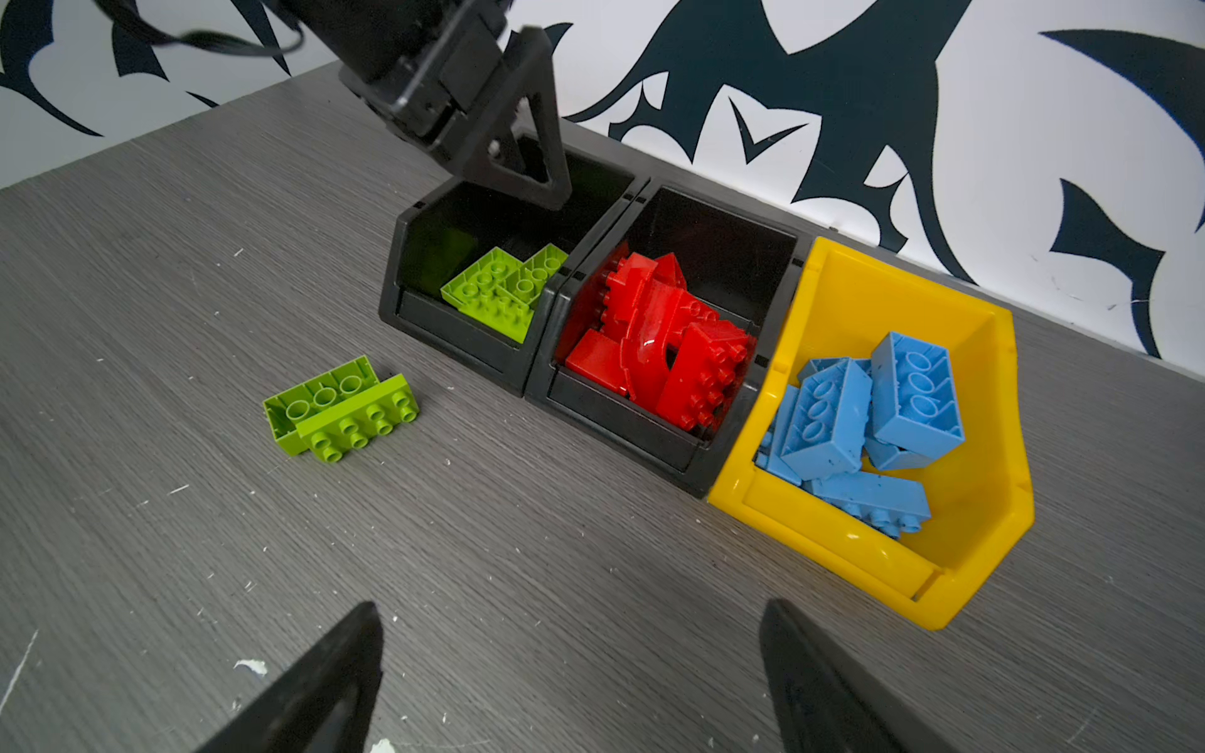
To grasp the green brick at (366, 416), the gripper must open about 3 cm.
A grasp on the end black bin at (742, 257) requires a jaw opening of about 12 cm.
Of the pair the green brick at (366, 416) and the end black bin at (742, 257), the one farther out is the end black bin.
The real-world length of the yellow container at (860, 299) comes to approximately 18 cm.
